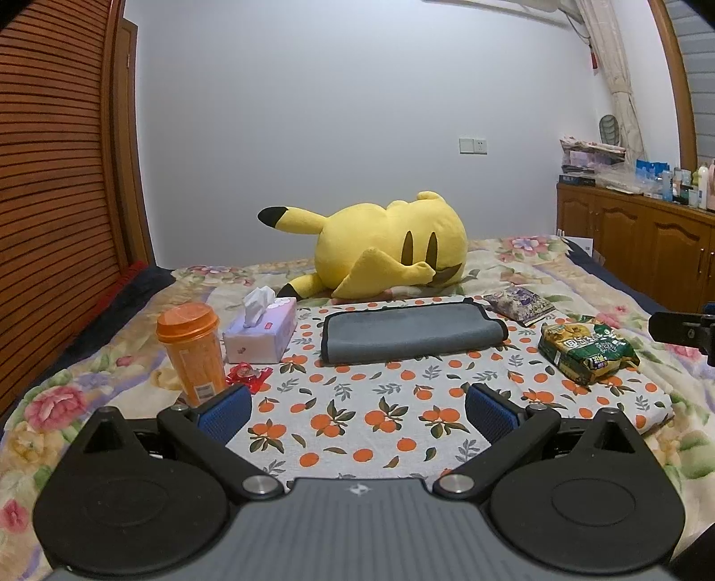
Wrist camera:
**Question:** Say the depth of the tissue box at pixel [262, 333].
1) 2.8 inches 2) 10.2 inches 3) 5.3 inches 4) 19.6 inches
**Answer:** 4

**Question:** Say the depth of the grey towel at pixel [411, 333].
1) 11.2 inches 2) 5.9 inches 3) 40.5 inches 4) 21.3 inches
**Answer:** 4

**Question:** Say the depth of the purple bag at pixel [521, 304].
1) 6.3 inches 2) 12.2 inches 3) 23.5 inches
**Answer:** 3

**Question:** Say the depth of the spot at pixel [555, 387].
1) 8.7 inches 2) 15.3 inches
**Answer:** 2

